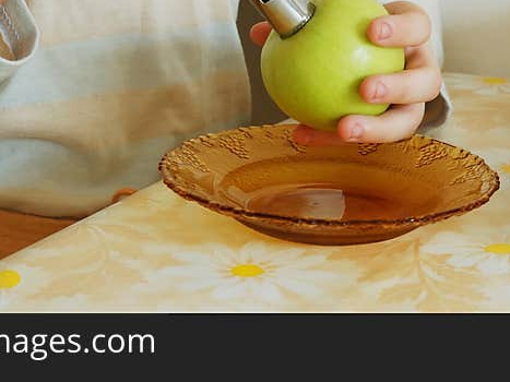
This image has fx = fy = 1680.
Q: how long the amber glass plate near 325,183 in real life
A: 16.4 centimeters
B: 11.5 centimeters
A: A
Q: How far does the camera sit from the amber glass plate near 325,183?
A: 84.3 centimeters
B: 137.9 centimeters
A: A
